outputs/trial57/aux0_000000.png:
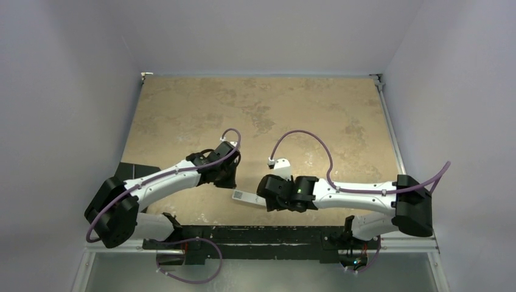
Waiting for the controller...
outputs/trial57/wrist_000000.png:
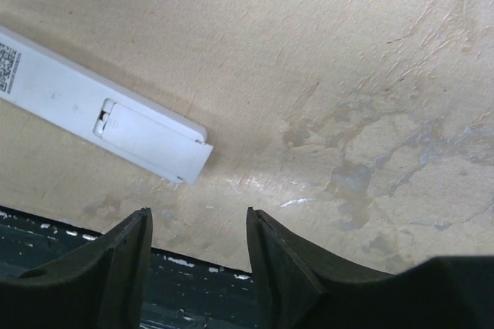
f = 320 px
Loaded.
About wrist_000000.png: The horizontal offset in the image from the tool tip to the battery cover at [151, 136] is 1.1 inches to the left.
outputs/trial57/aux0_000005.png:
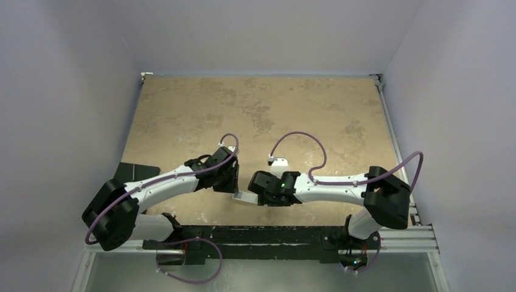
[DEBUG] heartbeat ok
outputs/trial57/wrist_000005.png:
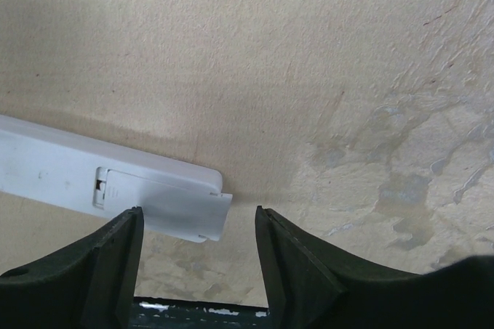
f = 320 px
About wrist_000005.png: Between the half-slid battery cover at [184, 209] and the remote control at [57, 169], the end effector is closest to the half-slid battery cover.
